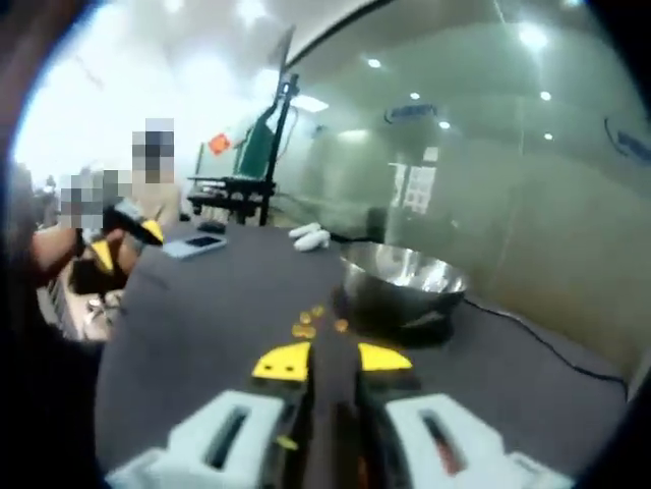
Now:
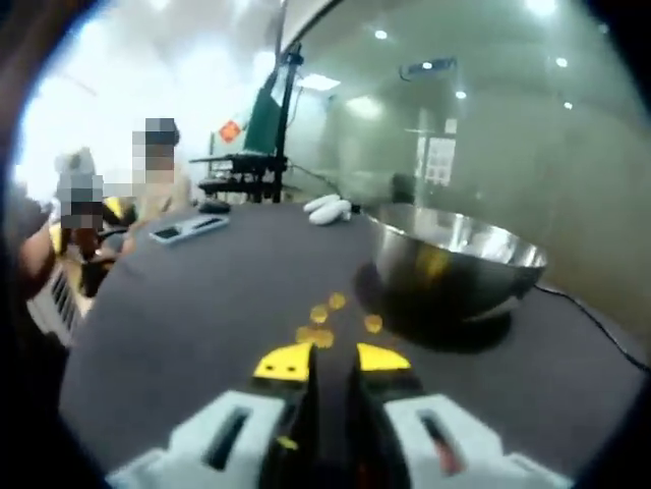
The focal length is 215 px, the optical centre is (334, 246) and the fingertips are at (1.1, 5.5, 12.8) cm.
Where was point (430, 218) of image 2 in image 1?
[388, 254]
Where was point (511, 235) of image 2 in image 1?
[450, 268]
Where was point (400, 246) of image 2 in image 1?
[358, 276]
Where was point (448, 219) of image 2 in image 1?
[401, 255]
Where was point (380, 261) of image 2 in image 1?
[348, 285]
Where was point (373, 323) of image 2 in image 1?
[340, 325]
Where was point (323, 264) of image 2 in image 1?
[307, 284]
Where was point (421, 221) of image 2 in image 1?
[381, 257]
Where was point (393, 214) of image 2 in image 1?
[359, 252]
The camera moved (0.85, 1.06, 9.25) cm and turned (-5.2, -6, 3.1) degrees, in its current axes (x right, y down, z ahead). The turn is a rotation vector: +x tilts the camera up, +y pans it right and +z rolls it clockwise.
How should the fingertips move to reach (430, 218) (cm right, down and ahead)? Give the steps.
Same point in image 1: (388, 254)
Lens distortion: too large to triangulate
Depth ~ 26.3 cm
Right of the camera ~ 12.8 cm
Down from the camera ~ -3.8 cm
Offset = (right, down, depth) - fingertips = (12.8, -3.8, 26.3) - (1.1, 5.5, 12.8) = (11.7, -9.3, 13.5) cm
Between the fingers? no
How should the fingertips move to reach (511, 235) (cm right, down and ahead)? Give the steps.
Same point in image 1: (450, 268)
Lens distortion: too large to triangulate
Depth ~ 19.7 cm
Right of the camera ~ 21.7 cm
Down from the camera ~ -1.4 cm
Offset = (right, down, depth) - fingertips = (21.7, -1.4, 19.7) - (1.1, 5.5, 12.8) = (20.6, -6.9, 6.9) cm
Between the fingers? no
